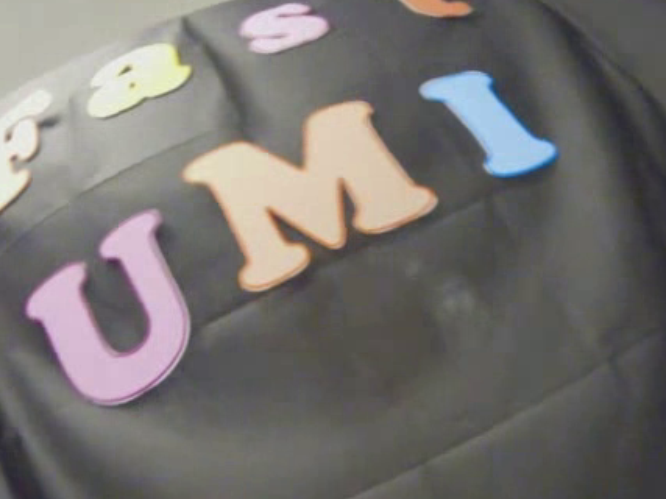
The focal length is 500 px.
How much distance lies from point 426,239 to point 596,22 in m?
0.749

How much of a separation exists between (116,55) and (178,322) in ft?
2.751

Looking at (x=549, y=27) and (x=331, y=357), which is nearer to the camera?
(x=331, y=357)

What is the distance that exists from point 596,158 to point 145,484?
3.065ft

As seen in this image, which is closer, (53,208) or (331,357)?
(331,357)

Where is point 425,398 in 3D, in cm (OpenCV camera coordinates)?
(12.0, 22.3, 62.6)

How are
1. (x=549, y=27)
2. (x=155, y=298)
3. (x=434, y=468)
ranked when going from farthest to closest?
(x=549, y=27), (x=155, y=298), (x=434, y=468)

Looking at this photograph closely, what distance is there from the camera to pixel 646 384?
1.916 feet

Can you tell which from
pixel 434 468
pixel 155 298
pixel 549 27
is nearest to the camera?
pixel 434 468

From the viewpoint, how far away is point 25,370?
2.417 feet

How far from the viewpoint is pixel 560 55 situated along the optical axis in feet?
3.062

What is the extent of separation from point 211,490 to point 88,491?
219mm

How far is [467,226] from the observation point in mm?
750

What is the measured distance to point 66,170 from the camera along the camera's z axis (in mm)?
918

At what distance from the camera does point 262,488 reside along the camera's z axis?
1.935 feet

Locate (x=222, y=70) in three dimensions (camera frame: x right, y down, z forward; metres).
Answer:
(-0.245, -0.444, 0.982)

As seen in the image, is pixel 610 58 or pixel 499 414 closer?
pixel 499 414

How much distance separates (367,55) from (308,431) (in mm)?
807

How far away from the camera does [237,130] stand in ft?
2.907

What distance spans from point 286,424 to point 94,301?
40.7 centimetres

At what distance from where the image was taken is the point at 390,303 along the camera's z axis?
2.299 feet

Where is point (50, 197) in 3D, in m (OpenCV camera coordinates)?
(-0.568, -0.161, 0.892)

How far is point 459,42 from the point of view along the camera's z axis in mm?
972
